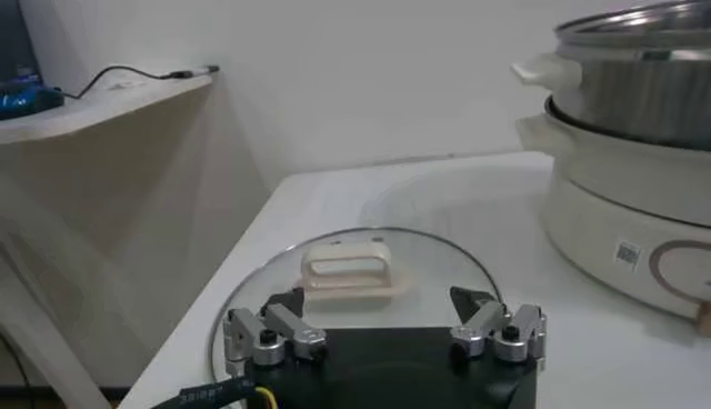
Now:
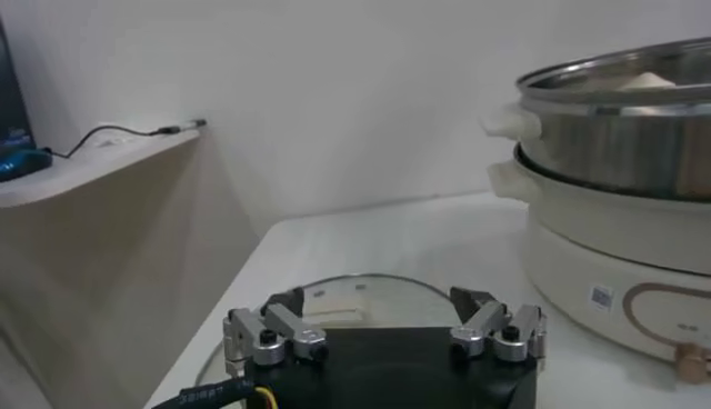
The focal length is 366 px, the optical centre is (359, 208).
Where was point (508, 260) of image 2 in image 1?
[526, 219]
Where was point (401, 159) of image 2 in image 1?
[419, 115]
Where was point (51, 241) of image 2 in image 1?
[63, 187]
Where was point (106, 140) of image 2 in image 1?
[115, 83]
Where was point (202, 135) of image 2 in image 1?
[215, 81]
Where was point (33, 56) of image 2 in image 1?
out of view
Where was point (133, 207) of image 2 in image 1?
[144, 155]
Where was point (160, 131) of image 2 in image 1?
[172, 75]
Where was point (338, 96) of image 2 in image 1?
[357, 45]
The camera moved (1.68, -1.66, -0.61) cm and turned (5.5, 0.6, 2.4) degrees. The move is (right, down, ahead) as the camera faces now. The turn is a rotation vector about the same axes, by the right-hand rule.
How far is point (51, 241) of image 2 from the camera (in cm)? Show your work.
Same point in image 1: (63, 187)
Lens distortion: small
Corrected for the turn = (63, 187) rotated by (-5.5, -0.6, -2.4) degrees = (56, 235)
Disparity in y = 235 - 241 = -6 px, too small to triangulate
Estimated depth ≈ 84.8 cm
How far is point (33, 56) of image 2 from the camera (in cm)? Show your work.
Same point in image 1: out of view, so can't triangulate
Estimated depth ≈ 69.6 cm
